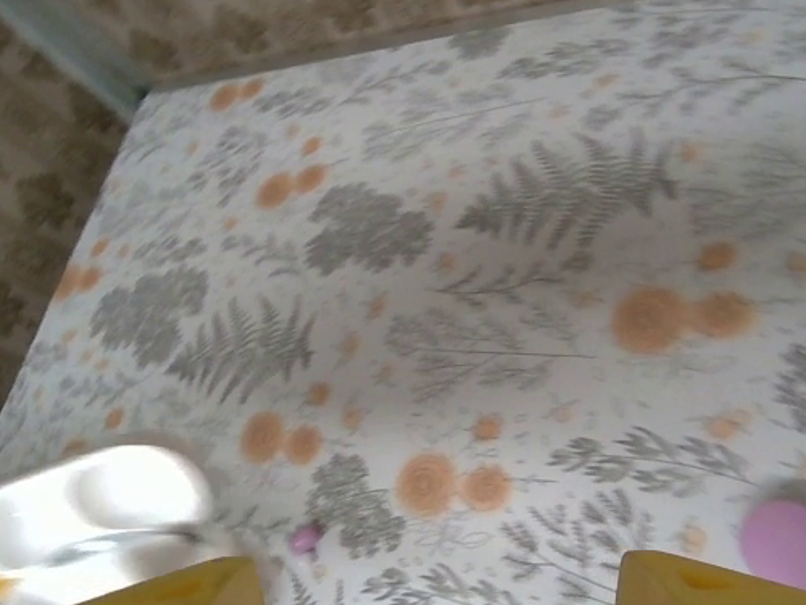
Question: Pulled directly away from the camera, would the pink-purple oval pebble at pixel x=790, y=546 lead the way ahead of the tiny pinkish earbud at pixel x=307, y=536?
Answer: no

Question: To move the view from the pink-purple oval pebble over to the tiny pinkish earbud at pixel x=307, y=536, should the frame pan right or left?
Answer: left

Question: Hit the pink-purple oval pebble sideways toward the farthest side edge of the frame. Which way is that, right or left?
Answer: left

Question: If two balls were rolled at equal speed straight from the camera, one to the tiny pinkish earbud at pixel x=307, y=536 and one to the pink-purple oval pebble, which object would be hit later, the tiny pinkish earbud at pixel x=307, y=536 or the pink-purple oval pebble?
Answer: the tiny pinkish earbud

